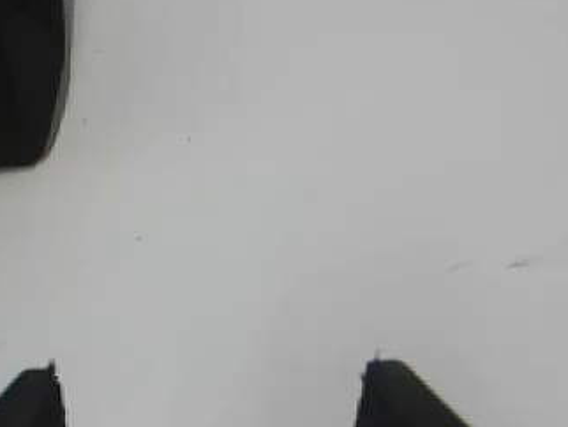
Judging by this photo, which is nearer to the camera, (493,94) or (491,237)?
(491,237)

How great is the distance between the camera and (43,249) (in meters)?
0.398

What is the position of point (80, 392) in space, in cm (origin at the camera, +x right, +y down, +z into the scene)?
(-8.6, 7.5, 35.6)

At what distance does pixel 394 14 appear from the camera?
49.5 cm

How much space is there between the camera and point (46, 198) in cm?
41.6

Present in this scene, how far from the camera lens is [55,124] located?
0.445 meters

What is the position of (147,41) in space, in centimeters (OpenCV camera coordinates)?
(-7.6, -9.5, 48.1)

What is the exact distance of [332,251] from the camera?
401mm

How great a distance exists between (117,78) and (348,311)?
0.185 metres

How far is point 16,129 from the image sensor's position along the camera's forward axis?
1.336 ft

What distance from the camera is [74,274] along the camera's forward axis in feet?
1.283

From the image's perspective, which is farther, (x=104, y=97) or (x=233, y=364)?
(x=104, y=97)

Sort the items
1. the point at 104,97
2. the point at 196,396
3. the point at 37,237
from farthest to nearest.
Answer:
1. the point at 104,97
2. the point at 37,237
3. the point at 196,396

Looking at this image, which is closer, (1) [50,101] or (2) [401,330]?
(2) [401,330]

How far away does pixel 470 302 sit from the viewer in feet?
1.268

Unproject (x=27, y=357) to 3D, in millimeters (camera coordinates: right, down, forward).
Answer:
(-111, 62, 366)

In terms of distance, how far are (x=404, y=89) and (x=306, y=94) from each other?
51 mm

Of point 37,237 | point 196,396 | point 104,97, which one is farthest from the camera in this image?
point 104,97

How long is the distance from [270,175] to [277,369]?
0.105 m

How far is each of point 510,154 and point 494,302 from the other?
0.086 m

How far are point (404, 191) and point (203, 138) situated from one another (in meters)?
0.104

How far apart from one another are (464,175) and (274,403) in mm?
151

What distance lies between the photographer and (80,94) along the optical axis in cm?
45.8
